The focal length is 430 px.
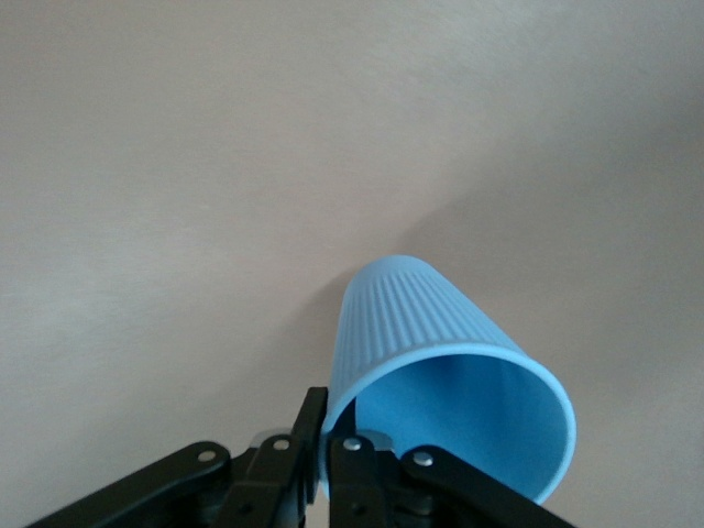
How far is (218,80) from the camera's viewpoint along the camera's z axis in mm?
246

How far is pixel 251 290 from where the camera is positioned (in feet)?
0.901

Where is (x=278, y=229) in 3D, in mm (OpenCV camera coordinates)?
(-48, -25, 267)

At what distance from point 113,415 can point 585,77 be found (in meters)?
0.374

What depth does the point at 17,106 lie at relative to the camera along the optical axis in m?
0.242

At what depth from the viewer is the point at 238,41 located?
0.242 m

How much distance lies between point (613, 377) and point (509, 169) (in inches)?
6.68

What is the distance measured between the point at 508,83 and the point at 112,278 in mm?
273

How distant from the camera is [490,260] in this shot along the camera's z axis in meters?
0.279

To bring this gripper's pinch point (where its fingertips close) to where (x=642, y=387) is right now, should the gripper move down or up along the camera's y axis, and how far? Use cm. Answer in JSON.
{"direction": "down", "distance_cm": 2.4}

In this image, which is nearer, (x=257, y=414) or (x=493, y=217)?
(x=493, y=217)

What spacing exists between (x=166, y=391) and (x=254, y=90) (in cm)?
20.2

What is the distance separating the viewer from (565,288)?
11.26 inches

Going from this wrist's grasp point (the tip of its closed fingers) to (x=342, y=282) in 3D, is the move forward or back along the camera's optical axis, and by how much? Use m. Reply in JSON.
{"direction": "forward", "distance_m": 0.112}

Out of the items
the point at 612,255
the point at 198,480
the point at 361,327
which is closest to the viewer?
the point at 198,480

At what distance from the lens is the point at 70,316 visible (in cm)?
27.1

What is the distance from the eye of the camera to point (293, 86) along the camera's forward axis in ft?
0.816

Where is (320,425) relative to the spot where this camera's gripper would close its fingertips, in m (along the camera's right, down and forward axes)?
(-0.001, -0.011, -0.024)

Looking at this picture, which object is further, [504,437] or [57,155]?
[57,155]

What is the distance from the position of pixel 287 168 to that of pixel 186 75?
0.254 ft

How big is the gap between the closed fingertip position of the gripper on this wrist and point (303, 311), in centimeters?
12.3

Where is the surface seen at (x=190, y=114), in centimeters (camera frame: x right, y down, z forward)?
(-9.7, -9.0, 24.9)

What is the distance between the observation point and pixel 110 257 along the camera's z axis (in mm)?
264

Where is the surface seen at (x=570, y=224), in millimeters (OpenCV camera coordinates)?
(140, -29, 277)

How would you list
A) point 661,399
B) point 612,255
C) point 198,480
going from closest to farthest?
point 198,480 < point 612,255 < point 661,399

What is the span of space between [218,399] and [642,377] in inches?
11.87

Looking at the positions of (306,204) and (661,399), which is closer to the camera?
(306,204)
